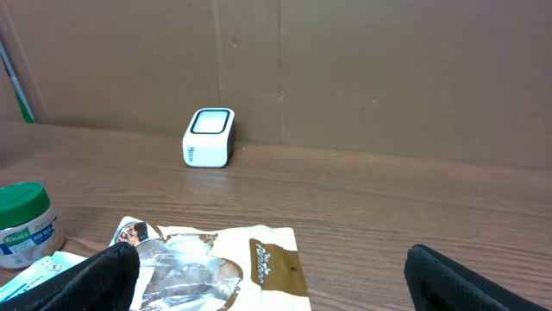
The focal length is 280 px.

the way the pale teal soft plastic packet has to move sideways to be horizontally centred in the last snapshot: right.
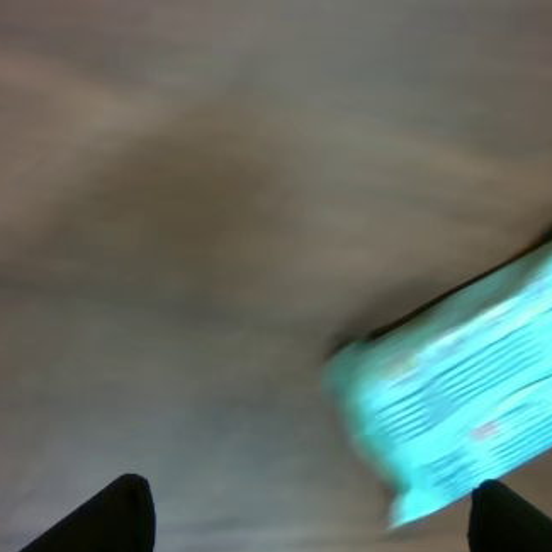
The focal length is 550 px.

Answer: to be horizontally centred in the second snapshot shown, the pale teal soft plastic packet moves left.
